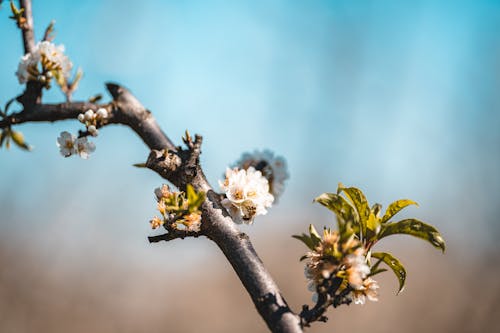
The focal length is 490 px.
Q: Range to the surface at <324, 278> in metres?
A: 0.202
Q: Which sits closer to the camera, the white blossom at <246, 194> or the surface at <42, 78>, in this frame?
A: white blossom at <246, 194>
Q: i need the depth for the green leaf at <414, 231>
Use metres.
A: 0.209
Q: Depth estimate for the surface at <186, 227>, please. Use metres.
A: 0.215
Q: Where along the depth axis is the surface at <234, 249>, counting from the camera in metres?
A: 0.209
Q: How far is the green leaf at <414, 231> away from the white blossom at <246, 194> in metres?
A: 0.077
